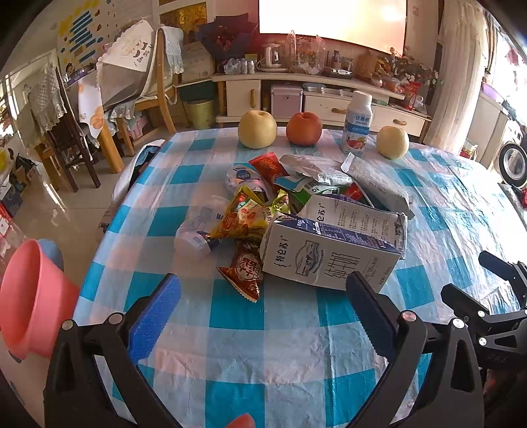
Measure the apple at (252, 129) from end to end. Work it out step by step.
True size ~ 7.6 cm
Edges: (237, 129), (277, 129)
Size in pixels = 277 - 237 = 40 px
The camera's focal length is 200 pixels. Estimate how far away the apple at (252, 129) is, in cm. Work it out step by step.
Distance from the camera = focal length * true size / size in pixels = 200 * 7.6 / 40 = 38.0 cm
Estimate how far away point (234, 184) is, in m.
0.296
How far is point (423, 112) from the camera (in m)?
1.125
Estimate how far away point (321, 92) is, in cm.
119.4
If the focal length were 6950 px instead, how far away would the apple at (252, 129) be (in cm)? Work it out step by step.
Distance from the camera = focal length * true size / size in pixels = 6950 * 7.6 / 40 = 1320.5 cm
